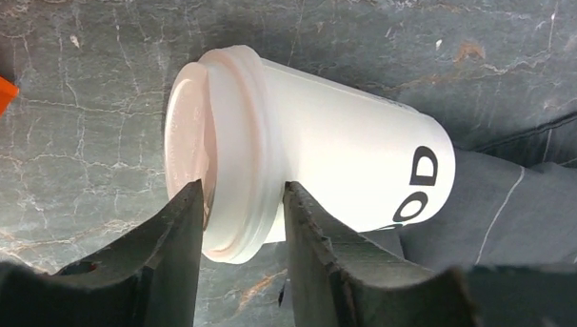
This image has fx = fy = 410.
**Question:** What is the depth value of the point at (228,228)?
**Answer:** 14.7 centimetres

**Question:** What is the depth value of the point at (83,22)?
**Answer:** 17.4 centimetres

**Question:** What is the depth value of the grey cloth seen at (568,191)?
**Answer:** 25.9 centimetres

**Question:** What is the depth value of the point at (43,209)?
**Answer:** 21.5 centimetres

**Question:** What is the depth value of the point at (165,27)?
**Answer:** 18.7 centimetres

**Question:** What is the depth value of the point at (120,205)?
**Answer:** 22.8 centimetres

